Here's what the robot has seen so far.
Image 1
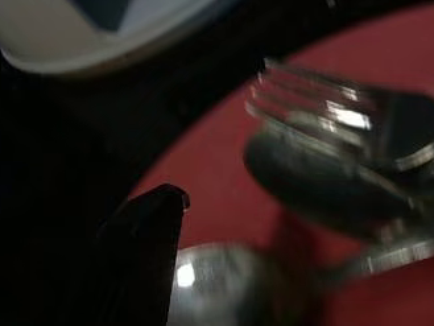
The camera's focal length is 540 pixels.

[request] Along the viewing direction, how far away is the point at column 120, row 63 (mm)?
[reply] 263mm.
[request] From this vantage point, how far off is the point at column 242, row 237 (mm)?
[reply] 158mm.
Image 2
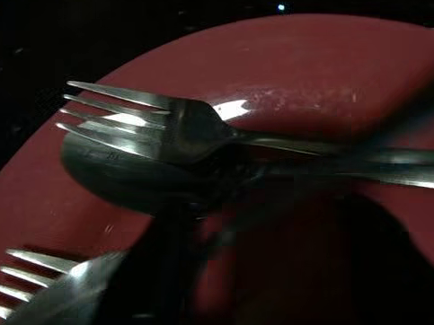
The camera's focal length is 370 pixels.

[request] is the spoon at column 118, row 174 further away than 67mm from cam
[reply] Yes.
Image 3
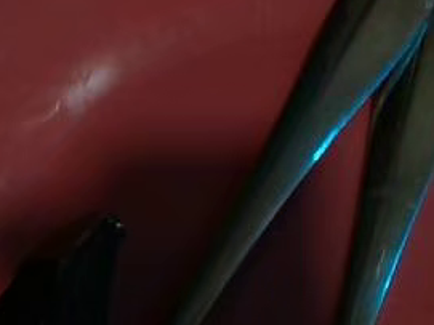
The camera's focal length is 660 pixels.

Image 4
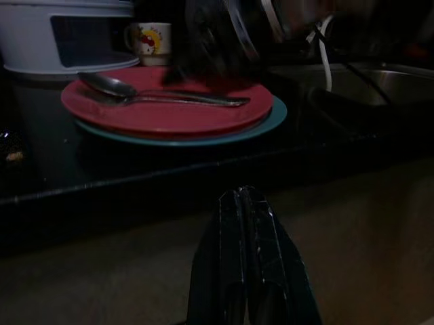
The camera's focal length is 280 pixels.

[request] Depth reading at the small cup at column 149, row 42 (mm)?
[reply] 555mm.
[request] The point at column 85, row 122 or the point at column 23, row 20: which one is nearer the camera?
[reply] The point at column 85, row 122.
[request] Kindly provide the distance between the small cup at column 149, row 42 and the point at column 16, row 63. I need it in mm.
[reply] 233mm.
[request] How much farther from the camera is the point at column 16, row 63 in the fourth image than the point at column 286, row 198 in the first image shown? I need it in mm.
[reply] 293mm.
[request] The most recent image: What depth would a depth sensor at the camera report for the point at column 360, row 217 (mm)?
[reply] 391mm.
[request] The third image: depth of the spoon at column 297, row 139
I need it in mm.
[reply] 107mm.
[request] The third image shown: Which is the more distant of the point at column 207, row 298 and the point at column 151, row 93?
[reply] The point at column 151, row 93.
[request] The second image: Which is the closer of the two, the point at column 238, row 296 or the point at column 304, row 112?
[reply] The point at column 238, row 296.
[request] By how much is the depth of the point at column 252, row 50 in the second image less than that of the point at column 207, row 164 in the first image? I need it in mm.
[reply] 52mm.
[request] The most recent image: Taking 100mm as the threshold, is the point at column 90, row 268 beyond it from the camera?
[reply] Yes.
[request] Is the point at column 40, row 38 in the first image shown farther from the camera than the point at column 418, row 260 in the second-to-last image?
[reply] Yes.
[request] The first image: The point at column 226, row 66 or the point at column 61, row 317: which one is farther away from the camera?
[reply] The point at column 226, row 66.
